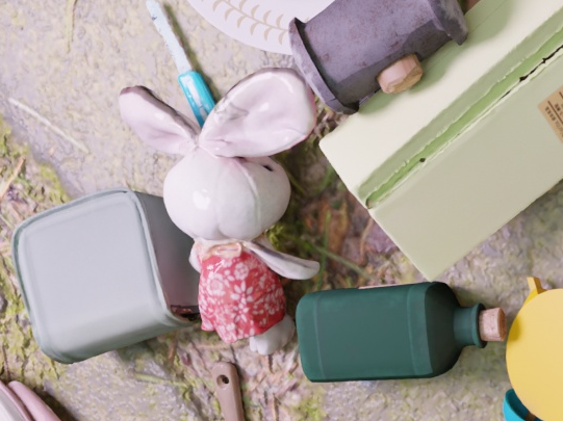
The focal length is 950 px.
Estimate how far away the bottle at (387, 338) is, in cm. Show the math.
Edge pixels: (297, 341), (505, 325)
Real size ≈ 13.6 cm
Apparent size = √((505 - 297)² + (341 - 325)²) = 209 px
Distance from the camera = focal length × real size / apparent size = 950 × 13.6 / 209 = 61.8 cm
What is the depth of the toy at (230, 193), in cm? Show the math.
Edge pixels: (261, 69), (261, 354)
Real size ≈ 18.8 cm
Apparent size = 354 - 69 = 285 px
Distance from the camera = focal length × real size / apparent size = 950 × 18.8 / 285 = 62.7 cm
